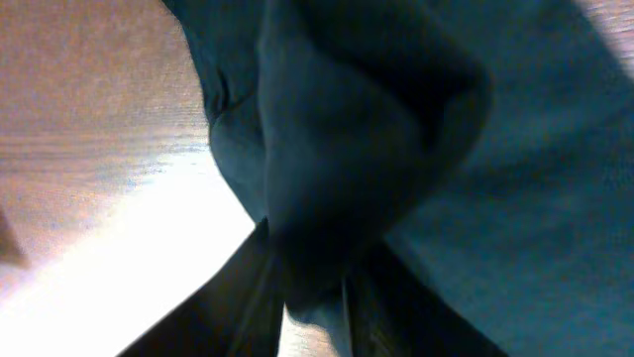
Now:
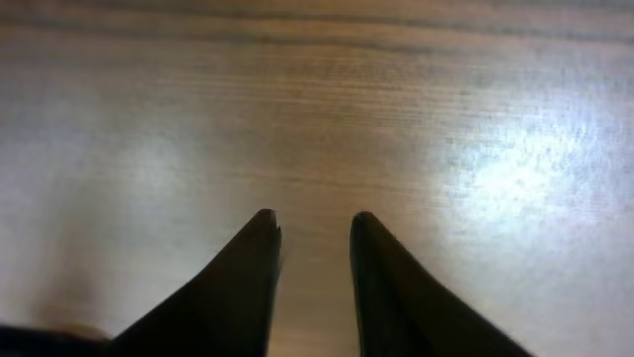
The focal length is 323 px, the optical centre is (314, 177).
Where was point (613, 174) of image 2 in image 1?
out of view
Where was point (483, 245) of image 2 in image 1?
out of view
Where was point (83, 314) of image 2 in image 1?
out of view
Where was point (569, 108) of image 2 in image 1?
out of view
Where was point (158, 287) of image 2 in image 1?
out of view
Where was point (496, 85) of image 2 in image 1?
out of view
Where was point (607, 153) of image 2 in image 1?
out of view
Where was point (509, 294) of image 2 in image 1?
out of view
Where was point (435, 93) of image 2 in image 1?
out of view
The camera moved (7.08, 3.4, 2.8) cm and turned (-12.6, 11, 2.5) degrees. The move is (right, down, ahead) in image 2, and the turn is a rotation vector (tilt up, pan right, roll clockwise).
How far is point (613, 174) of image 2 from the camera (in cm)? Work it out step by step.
Match in image 1: out of view, so can't triangulate
Depth ~ 14.2 cm
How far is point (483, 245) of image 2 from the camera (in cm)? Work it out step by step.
Match in image 1: out of view, so can't triangulate
Depth ~ 17.7 cm
